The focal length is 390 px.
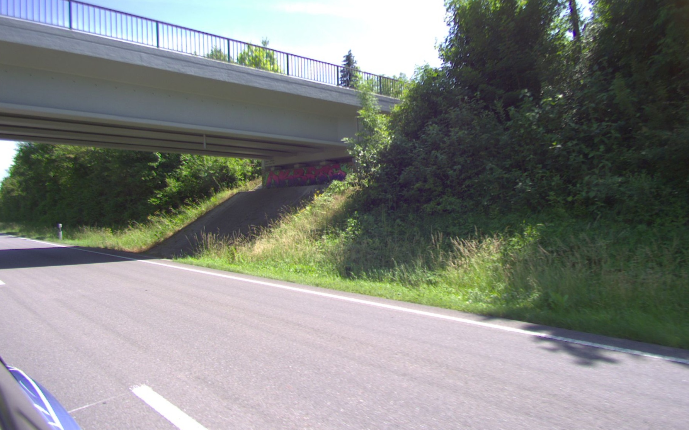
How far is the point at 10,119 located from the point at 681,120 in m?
20.8

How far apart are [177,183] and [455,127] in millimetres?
21774

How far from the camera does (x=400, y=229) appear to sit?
37.8ft

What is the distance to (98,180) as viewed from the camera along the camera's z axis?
33661 millimetres

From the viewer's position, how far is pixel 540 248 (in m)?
8.60

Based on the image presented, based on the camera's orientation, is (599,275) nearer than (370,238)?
Yes

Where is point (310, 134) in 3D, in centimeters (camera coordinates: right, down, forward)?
(-163, -372, 1827)

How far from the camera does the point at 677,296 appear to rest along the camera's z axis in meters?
5.58

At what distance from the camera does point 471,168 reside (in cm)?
1166

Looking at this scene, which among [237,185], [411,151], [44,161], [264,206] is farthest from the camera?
[44,161]

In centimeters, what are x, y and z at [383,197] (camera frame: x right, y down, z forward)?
(129, -55, 1279)

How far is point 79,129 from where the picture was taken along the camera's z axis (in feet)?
49.4

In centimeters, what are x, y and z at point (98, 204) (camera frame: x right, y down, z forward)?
(-2141, -87, 3386)

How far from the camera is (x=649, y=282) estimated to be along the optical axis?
6.05 m

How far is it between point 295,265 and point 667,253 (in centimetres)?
841

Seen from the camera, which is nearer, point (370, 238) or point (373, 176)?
point (370, 238)

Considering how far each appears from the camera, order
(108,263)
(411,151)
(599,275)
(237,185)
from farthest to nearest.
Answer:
(237,185) > (108,263) > (411,151) > (599,275)

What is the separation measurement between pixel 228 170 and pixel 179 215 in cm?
437

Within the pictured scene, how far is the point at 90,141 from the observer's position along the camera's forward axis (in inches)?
684

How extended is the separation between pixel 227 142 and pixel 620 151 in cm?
1521

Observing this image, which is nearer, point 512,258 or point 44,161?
point 512,258

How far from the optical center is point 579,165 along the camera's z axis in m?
9.48

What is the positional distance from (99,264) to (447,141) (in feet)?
39.0
